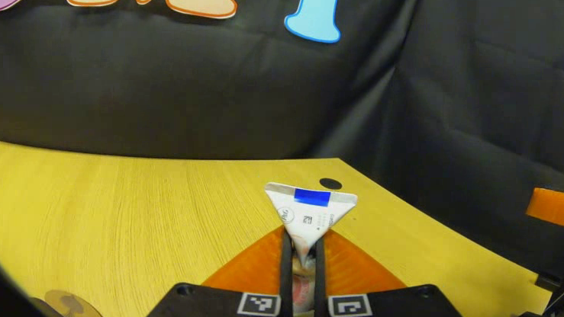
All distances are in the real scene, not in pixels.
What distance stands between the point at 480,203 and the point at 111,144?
3.184 ft

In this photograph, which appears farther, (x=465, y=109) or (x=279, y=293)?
(x=465, y=109)

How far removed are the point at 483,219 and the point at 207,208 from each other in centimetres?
74.3

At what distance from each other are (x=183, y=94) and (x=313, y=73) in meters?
0.329

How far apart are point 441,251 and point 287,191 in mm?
366

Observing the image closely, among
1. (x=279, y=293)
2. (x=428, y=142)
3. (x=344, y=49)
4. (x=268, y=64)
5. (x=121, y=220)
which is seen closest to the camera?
(x=279, y=293)

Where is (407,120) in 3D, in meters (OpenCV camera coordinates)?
(0.429, -0.141, 0.745)

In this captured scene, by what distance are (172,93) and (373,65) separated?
0.601 m

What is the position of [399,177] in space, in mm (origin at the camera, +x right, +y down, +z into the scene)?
(418, 90, 806)

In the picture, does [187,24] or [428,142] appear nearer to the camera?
[187,24]

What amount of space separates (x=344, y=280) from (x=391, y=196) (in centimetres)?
47.6

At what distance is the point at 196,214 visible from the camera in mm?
344

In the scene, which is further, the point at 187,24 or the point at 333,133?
the point at 333,133

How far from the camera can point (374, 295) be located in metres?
0.071

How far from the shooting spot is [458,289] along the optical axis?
23.6 centimetres

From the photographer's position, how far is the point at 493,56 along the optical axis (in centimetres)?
44.4

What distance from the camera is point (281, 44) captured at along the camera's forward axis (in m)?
0.508

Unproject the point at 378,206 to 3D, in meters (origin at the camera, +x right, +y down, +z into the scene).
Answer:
(0.193, 0.117, 0.462)

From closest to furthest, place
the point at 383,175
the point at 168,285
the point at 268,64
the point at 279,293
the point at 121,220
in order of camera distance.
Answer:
the point at 279,293, the point at 168,285, the point at 121,220, the point at 268,64, the point at 383,175

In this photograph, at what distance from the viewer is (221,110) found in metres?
0.520

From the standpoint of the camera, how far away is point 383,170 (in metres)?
0.866

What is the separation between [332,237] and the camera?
0.127 metres

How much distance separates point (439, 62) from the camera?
603 millimetres
